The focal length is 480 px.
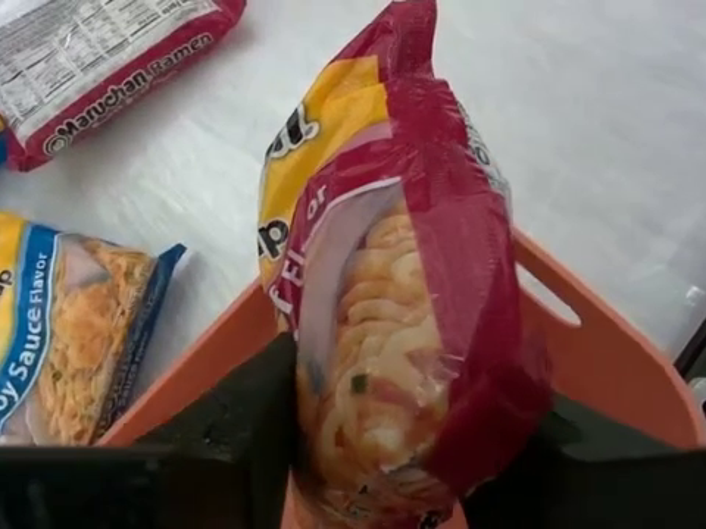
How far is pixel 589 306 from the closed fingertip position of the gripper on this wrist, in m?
0.083

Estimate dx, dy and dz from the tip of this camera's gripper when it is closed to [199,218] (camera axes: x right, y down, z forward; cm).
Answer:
(-8.2, -4.3, 13.3)

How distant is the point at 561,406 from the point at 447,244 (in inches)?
1.14

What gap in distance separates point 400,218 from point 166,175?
0.213 meters

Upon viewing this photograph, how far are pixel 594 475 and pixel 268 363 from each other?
0.170 ft

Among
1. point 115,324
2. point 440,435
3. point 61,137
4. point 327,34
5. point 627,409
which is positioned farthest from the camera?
point 327,34

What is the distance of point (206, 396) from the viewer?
0.229 ft

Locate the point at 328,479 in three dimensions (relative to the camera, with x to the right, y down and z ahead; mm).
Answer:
(-4, 34, 74)

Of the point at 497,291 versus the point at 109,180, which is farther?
the point at 109,180

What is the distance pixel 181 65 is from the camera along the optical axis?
0.810 ft

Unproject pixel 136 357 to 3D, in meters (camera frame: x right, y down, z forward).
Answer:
(-0.105, 0.045, 0.221)

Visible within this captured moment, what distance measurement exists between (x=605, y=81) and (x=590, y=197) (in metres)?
0.060

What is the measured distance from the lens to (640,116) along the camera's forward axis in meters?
0.235

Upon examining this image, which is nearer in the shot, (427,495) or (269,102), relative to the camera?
(427,495)

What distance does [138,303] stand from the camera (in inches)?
8.35

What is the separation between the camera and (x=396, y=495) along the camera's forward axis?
67 millimetres

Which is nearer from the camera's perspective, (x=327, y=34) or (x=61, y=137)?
(x=61, y=137)

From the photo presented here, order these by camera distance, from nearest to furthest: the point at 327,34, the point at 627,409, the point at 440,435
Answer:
the point at 440,435, the point at 627,409, the point at 327,34

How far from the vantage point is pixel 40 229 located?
224 millimetres

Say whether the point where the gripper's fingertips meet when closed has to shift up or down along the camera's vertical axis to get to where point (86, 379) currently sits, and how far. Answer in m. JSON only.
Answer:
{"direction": "down", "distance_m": 0.032}

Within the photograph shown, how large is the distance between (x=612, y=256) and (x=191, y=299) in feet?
0.654

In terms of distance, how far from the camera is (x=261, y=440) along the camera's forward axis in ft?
0.210

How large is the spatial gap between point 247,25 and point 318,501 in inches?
10.17

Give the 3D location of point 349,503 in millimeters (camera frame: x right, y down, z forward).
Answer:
(-1, 37, 73)

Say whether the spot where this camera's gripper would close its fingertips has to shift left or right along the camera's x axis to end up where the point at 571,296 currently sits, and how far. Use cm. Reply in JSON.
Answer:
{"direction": "right", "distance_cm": 6.7}

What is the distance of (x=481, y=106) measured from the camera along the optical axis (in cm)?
24.2

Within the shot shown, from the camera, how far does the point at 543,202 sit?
0.756 feet
